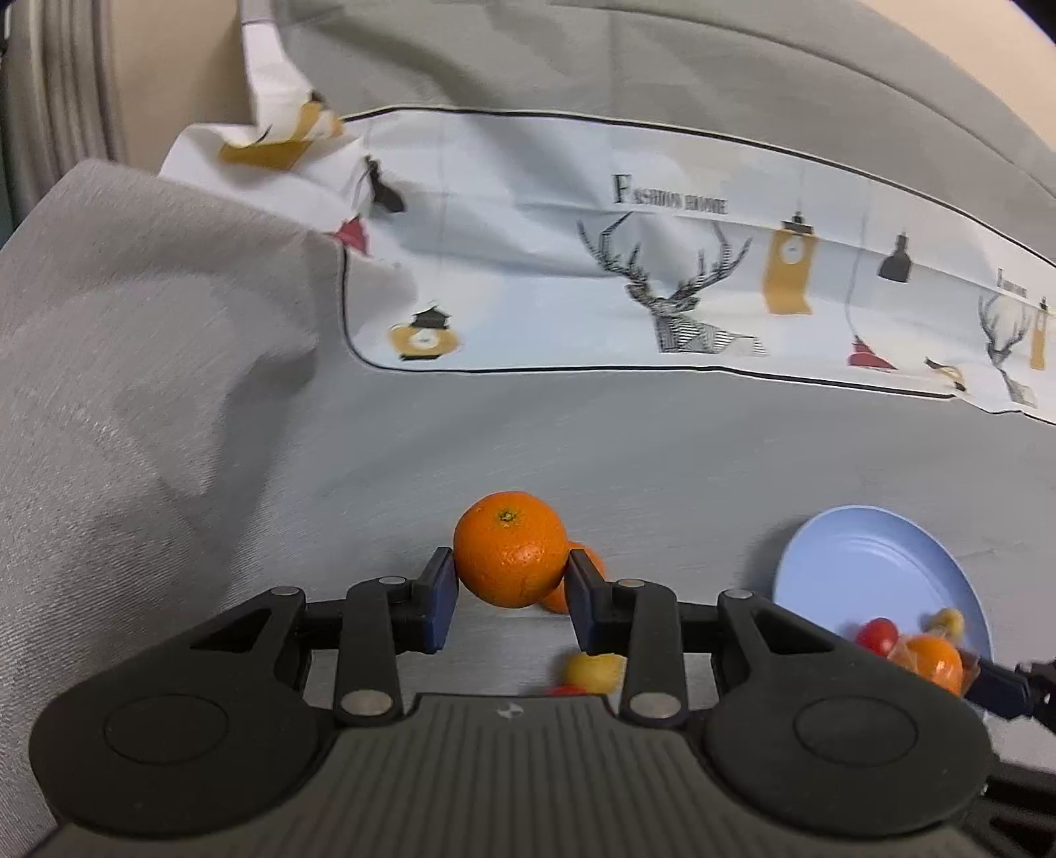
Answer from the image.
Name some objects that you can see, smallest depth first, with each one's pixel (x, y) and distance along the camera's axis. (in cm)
1. small yellow fruit: [602, 674], 20.9 cm
2. red tomato: [880, 635], 21.0 cm
3. blue plate: [847, 567], 26.7 cm

